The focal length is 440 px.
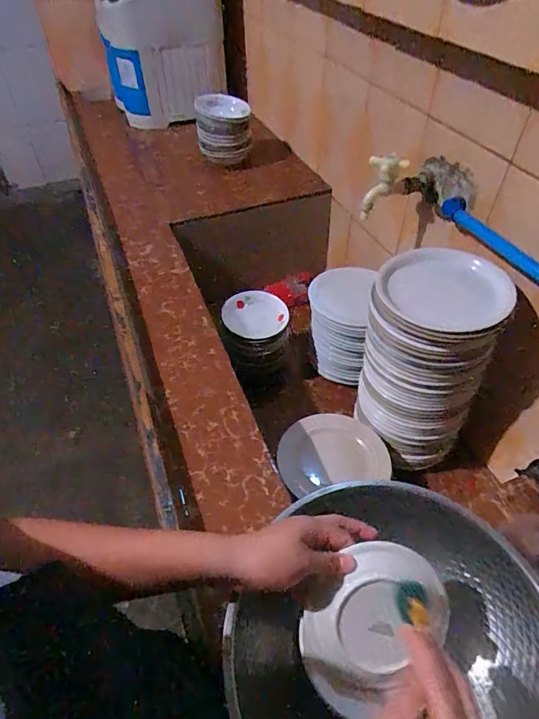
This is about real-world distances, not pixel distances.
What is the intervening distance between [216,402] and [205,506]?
17.1 cm

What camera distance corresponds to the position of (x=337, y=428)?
82.4 centimetres

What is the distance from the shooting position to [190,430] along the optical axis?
2.179 feet

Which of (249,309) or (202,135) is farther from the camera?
(202,135)

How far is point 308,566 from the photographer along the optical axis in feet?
1.300

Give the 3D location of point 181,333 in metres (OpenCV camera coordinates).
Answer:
(-0.159, -0.047, 0.791)

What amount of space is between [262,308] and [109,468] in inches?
21.10

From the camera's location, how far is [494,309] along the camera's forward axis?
2.159 feet

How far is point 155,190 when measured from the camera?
1459 mm

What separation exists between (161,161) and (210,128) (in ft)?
0.660

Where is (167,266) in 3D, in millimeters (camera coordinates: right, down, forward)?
(-215, -197, 924)

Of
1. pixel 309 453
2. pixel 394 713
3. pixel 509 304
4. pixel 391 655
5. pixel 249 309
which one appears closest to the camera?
pixel 394 713

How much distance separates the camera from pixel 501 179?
69.4 cm

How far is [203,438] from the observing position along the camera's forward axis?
2.154ft

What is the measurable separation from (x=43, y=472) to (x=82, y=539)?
18.1 cm

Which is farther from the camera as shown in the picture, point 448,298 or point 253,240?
point 253,240

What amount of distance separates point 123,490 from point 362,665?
32.6 centimetres

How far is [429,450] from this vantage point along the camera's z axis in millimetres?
822

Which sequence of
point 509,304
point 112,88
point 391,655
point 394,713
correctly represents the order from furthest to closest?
point 112,88, point 509,304, point 391,655, point 394,713

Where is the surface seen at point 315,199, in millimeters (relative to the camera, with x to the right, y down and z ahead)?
(128, -441, 1209)

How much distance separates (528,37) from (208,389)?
0.621 m

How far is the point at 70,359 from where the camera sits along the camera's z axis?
58.5 cm

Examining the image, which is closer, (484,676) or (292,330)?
(484,676)
